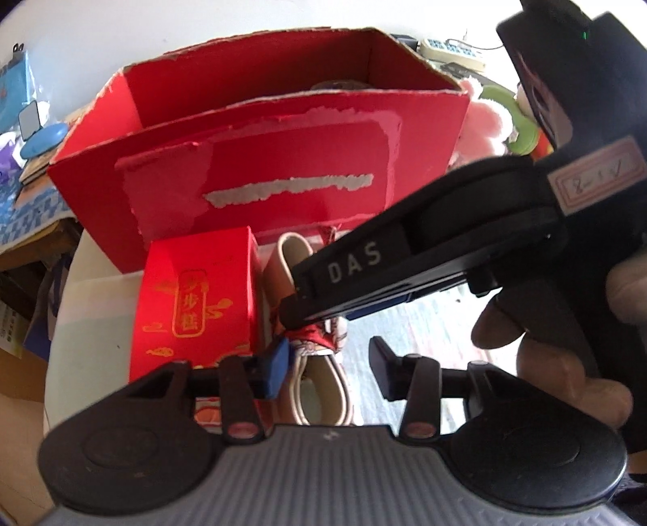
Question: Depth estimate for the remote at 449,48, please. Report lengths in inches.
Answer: 20.3

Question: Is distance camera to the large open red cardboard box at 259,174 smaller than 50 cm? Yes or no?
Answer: Yes

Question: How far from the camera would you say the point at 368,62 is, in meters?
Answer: 0.297

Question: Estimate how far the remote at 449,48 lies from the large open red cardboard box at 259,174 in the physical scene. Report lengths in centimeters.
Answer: 62.4

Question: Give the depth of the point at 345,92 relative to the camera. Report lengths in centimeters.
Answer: 15.4

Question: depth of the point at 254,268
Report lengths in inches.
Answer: 7.7

